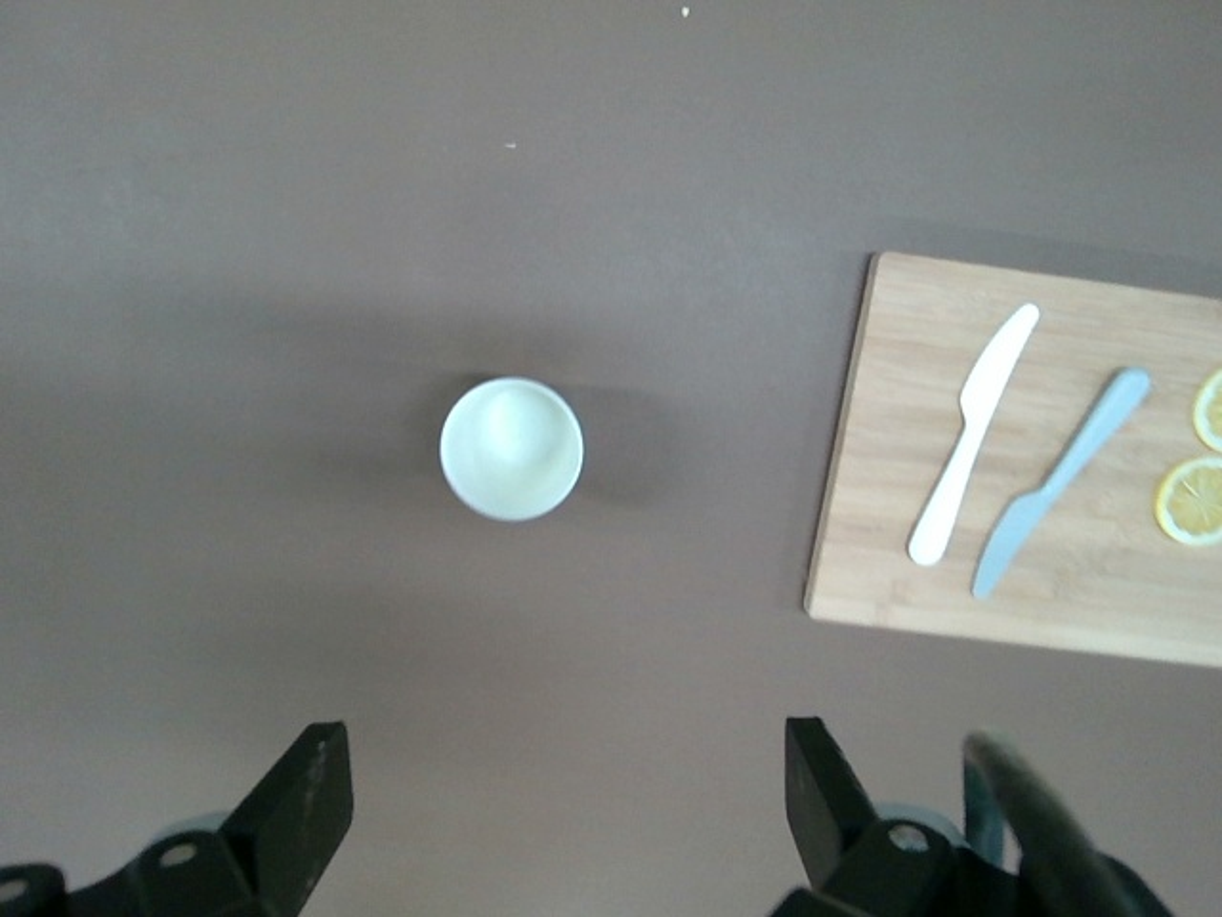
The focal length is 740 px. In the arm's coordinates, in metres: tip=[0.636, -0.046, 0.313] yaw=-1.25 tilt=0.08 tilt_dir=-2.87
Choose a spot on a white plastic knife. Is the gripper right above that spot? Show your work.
White plastic knife: at (995, 363)
Spot straight below the gripper: (595, 459)
Error right in the picture ≈ 0.248 m
Error up in the picture ≈ 0.061 m
Picture right, in the arm's axes = (cos(yaw), sin(yaw)) = (cos(-1.25), sin(-1.25)) = (0.315, -0.949)
Picture up, in the arm's axes = (-sin(yaw), cos(yaw)) = (0.949, 0.315)
Move = error right · picture right + error up · picture up = 0.248 · (0.315, -0.949) + 0.061 · (0.949, 0.315) = (0.136, -0.216) m
Target = tip + move = (0.636, -0.046) + (0.136, -0.216) = (0.772, -0.262) m
Distance to move = √(0.136² + (-0.216)²) = 0.255 m
Lined up (within 0.02 m)? 0.255 ≥ 0.02, so no
